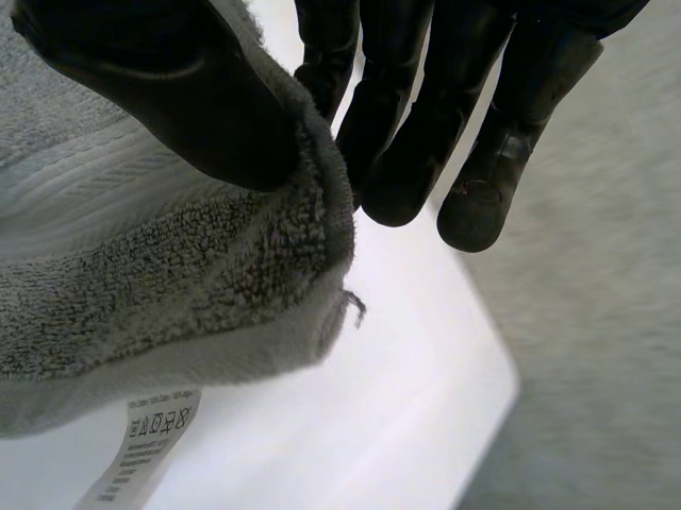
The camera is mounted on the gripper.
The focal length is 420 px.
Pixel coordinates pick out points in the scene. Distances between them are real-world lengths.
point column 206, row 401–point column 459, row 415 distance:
0.366 m
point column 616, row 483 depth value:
0.672 m
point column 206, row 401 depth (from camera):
0.332 m
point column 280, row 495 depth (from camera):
0.345 m
